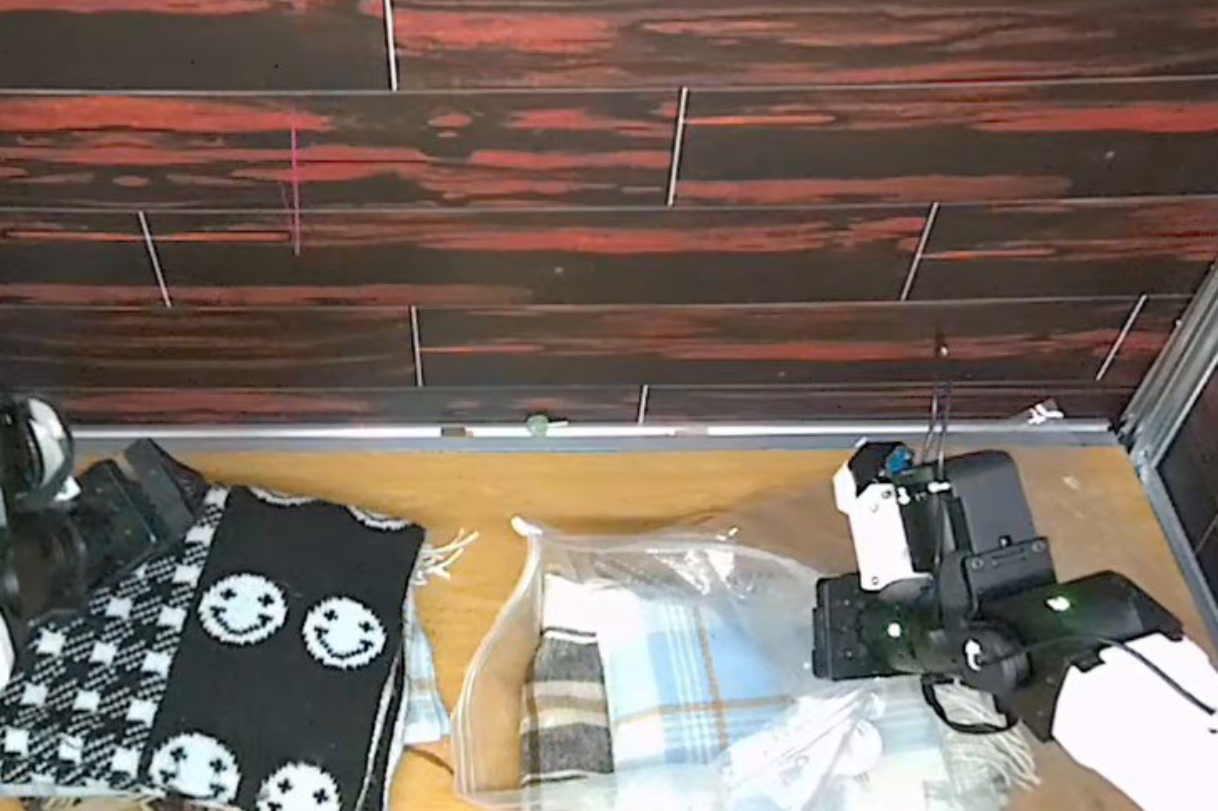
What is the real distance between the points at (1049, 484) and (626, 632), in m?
0.476
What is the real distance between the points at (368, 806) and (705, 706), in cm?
27.6
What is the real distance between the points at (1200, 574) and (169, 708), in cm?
96.0
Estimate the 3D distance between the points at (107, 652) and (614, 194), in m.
0.551
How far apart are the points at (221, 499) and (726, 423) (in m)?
0.539
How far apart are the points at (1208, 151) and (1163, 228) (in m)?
0.078
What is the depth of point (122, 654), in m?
0.925
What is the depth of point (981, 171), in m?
1.005
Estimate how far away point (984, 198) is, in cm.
103.0
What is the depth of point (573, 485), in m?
1.191
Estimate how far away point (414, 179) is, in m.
1.009
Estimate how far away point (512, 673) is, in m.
1.026
